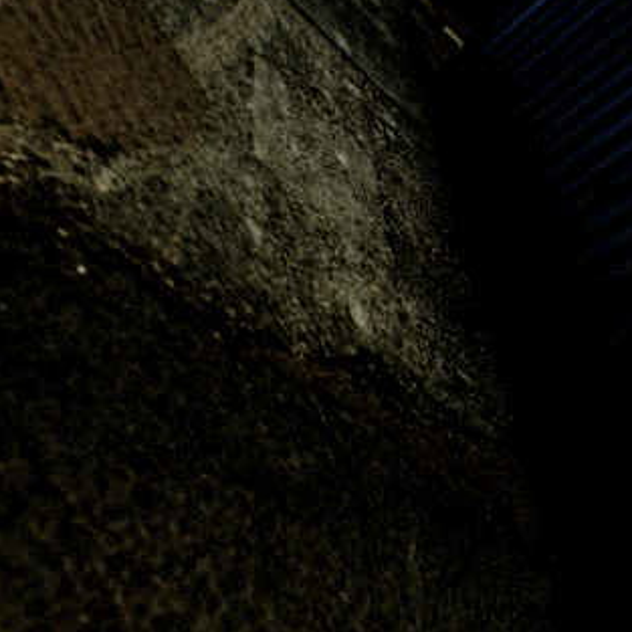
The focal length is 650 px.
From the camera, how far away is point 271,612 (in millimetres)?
2250

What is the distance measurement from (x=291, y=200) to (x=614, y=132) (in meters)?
3.49

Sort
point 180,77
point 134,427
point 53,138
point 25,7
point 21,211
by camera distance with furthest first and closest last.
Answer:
point 180,77, point 25,7, point 53,138, point 21,211, point 134,427

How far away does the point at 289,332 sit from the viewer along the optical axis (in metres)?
3.34

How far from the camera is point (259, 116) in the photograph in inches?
175

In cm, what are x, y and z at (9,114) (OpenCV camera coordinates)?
(-127, -82, 266)

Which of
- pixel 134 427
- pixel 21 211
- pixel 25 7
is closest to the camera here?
pixel 134 427

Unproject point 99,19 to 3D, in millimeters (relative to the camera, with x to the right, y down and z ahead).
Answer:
(-1186, -1577, 3603)

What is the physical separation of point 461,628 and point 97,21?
3649 mm

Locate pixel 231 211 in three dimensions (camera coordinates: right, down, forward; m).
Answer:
(-0.48, -0.55, 3.55)

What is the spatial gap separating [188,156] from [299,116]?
65.2 inches

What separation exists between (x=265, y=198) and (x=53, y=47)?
4.43 feet

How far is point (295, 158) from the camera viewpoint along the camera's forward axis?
4.52 metres

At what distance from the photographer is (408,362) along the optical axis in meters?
4.15

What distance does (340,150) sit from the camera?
17.1 feet

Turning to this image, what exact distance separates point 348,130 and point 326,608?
13.4 ft

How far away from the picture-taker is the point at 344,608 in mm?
2539

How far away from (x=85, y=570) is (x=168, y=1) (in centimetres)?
377

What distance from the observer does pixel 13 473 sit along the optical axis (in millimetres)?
1817

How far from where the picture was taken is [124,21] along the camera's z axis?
379cm

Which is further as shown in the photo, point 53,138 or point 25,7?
point 25,7

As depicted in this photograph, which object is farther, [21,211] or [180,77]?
[180,77]
